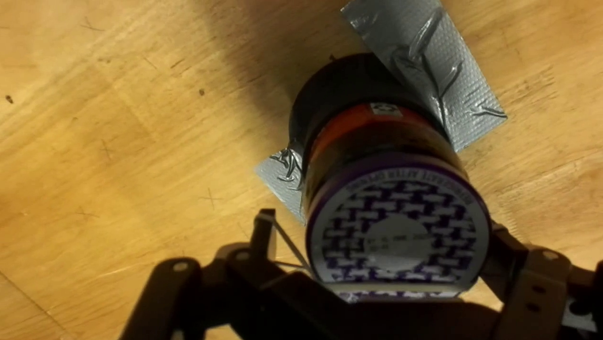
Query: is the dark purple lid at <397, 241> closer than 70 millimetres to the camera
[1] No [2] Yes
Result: 1
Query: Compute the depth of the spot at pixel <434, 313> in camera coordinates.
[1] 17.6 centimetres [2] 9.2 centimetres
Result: 2
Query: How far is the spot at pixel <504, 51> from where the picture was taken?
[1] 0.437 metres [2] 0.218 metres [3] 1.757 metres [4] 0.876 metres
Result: 2
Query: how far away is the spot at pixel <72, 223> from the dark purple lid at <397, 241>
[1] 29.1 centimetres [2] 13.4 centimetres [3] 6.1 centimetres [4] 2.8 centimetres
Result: 1
